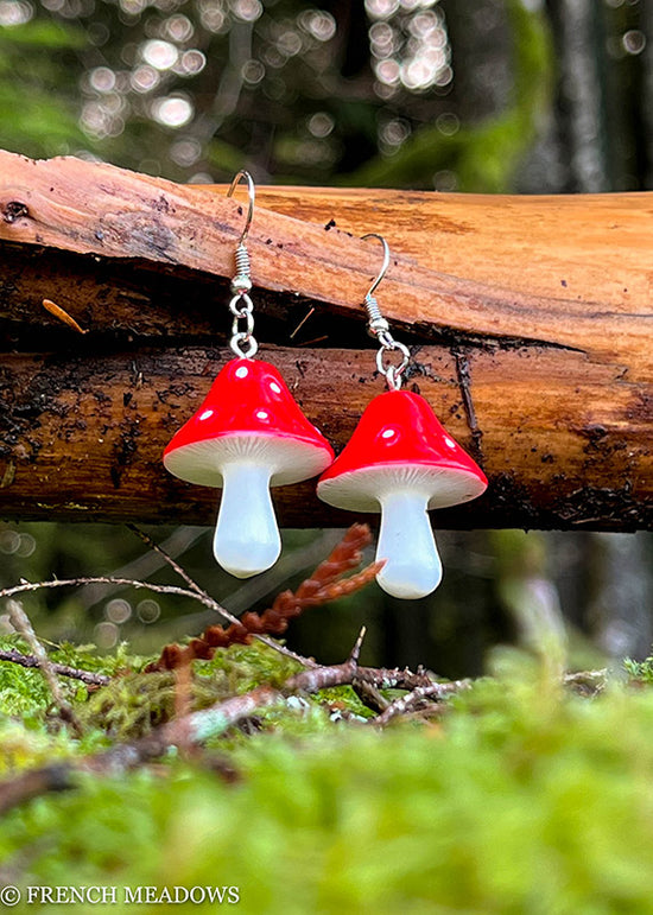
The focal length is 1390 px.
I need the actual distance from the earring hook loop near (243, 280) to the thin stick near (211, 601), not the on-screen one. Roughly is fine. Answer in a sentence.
The distance of the earring hook loop near (243, 280) from the thin stick near (211, 601) is about 0.06 m.
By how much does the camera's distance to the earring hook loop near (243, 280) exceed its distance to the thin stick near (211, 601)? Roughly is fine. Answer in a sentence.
The camera's distance to the earring hook loop near (243, 280) is greater than its distance to the thin stick near (211, 601) by 0.04 m.
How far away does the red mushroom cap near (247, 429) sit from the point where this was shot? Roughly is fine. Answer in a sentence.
In this image, the depth of the red mushroom cap near (247, 429) is roughly 0.20 m.
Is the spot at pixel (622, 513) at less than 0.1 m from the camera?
Nope
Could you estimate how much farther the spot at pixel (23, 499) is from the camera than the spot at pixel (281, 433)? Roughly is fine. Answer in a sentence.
The camera's distance to the spot at pixel (23, 499) is greater than its distance to the spot at pixel (281, 433) by 0.04 m.
